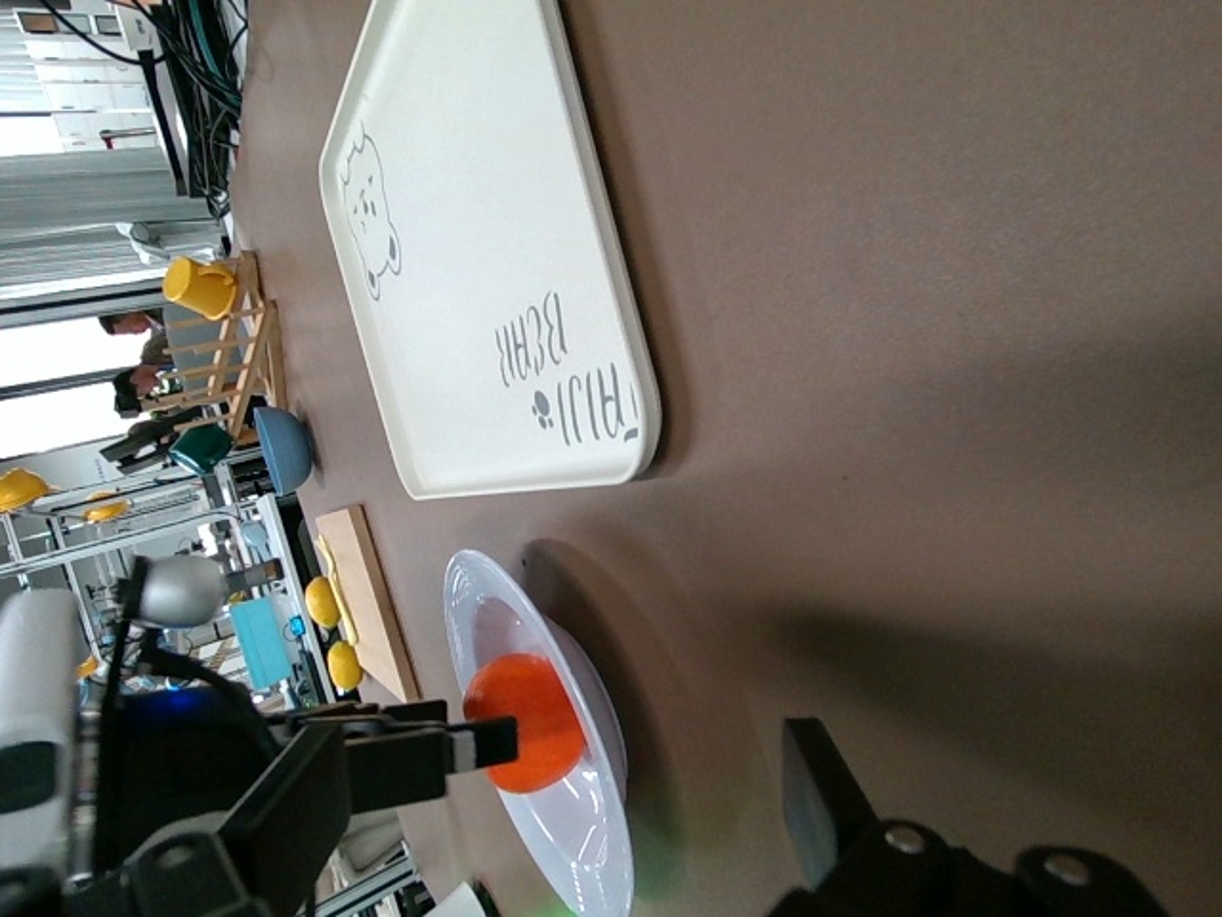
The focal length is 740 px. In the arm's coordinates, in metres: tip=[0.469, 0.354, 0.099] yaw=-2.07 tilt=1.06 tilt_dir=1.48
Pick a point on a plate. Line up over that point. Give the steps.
Plate: pixel (569, 822)
Spot straight below the gripper: (875, 584)
Gap right in the picture ≈ -0.156 m
Gap up in the picture ≈ -0.258 m
Picture right, in the arm's axes = (cos(yaw), sin(yaw)) = (cos(-2.07), sin(-2.07)) = (-0.479, -0.878)
Picture up, in the arm's axes = (-sin(yaw), cos(yaw)) = (0.878, -0.479)
Move = gap right × picture right + gap up × picture up = -0.156 × (-0.479, -0.878) + (-0.258) × (0.878, -0.479) = (-0.152, 0.261) m
Goal = tip + move = (0.469, 0.354) + (-0.152, 0.261) = (0.317, 0.615) m
Distance to move = √((-0.152)² + 0.261²) = 0.302 m
Already lined up (within 0.02 m)? 0.302 ≥ 0.02, so no
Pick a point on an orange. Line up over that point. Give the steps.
Orange: pixel (520, 686)
Spot straight below the gripper: (875, 584)
Gap right in the picture ≈ -0.174 m
Gap up in the picture ≈ -0.157 m
Picture right, in the arm's axes = (cos(yaw), sin(yaw)) = (cos(-2.07), sin(-2.07)) = (-0.479, -0.878)
Picture up, in the arm's axes = (-sin(yaw), cos(yaw)) = (0.878, -0.479)
Move = gap right × picture right + gap up × picture up = -0.174 × (-0.479, -0.878) + (-0.157) × (0.878, -0.479) = (-0.055, 0.228) m
Goal = tip + move = (0.469, 0.354) + (-0.055, 0.228) = (0.414, 0.582) m
Distance to move = √((-0.055)² + 0.228²) = 0.235 m
Already lined up (within 0.02 m)? 0.235 ≥ 0.02, so no
